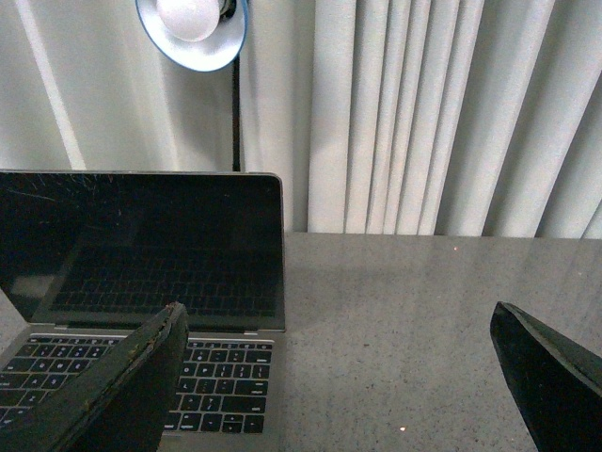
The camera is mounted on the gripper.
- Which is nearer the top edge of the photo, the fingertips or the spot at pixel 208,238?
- The spot at pixel 208,238.
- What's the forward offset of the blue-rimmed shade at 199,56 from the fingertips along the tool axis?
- Roughly 36.2 cm.
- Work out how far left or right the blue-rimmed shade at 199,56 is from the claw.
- Left 11.8 cm.
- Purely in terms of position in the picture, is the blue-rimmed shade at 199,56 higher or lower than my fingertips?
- Higher.
